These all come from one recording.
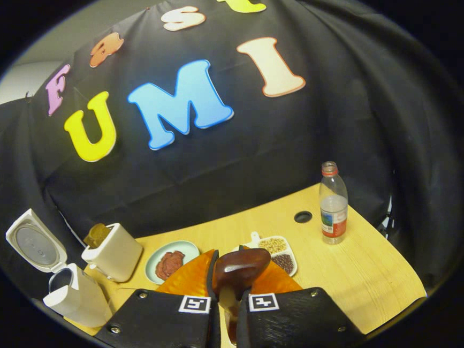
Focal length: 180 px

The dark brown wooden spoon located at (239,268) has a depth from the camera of 8.0 cm.
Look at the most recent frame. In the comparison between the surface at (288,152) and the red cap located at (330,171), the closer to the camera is the red cap located at (330,171).
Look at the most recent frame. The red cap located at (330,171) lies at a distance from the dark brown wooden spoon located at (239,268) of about 27.6 cm.
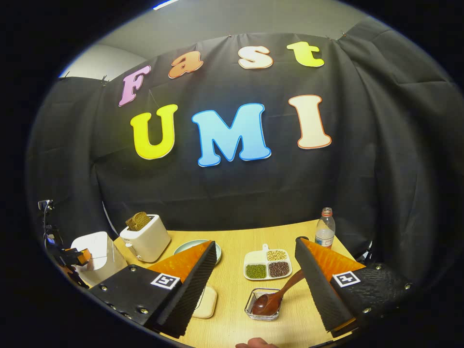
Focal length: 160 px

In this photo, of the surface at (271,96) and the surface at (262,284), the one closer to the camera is the surface at (262,284).
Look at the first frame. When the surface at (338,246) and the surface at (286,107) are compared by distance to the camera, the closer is the surface at (338,246).
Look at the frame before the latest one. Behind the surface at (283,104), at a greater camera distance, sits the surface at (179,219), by 13.6 cm.
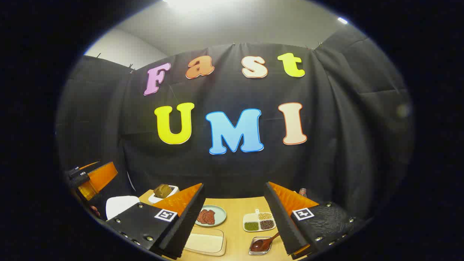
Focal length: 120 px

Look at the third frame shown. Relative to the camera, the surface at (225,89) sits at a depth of 78.3 cm.
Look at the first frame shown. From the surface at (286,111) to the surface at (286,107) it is 1.9 cm.
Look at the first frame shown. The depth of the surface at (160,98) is 55.0 cm.
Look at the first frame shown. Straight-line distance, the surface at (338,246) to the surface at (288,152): 40.8 cm.
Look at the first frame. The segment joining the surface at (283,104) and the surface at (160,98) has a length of 45.7 cm.
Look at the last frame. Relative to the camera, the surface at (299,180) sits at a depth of 70.9 cm.
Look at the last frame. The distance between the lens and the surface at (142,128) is 73.7 cm.
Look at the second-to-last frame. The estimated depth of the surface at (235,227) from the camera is 76.6 cm.
